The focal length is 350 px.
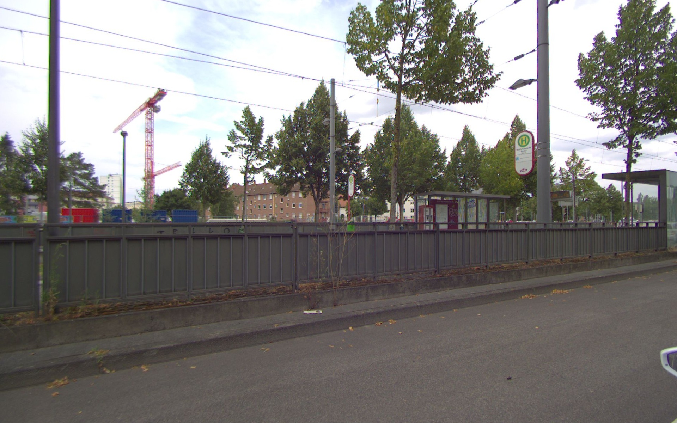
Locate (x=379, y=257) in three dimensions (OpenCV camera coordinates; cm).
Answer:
(65, 71, 586)

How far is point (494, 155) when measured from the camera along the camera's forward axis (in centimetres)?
2654

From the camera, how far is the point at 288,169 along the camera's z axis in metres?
29.7

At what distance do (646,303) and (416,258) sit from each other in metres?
3.92

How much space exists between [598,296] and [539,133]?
175 inches

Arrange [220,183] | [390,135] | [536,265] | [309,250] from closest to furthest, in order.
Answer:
[309,250]
[390,135]
[536,265]
[220,183]

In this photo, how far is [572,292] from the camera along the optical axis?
675 cm

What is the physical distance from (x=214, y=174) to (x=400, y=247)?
24.2 metres

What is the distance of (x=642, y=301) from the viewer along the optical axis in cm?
601

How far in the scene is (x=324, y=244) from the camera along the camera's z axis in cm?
533

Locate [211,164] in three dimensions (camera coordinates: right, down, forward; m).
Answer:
(-10.08, -3.68, 27.07)

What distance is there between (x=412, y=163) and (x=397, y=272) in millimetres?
15463

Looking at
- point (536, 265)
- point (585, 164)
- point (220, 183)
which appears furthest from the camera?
point (585, 164)

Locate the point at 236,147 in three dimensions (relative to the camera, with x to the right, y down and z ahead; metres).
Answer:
(-4.94, -3.01, 16.46)

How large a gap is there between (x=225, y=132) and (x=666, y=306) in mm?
15867

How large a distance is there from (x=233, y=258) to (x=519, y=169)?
829 centimetres

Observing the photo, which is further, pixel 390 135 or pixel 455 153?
pixel 455 153

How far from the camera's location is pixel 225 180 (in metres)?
28.0

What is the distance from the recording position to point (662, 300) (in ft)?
20.1

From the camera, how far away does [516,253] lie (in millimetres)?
7725

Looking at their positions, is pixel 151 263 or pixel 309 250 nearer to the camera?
pixel 151 263

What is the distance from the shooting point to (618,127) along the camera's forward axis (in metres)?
11.8

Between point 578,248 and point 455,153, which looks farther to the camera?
point 455,153
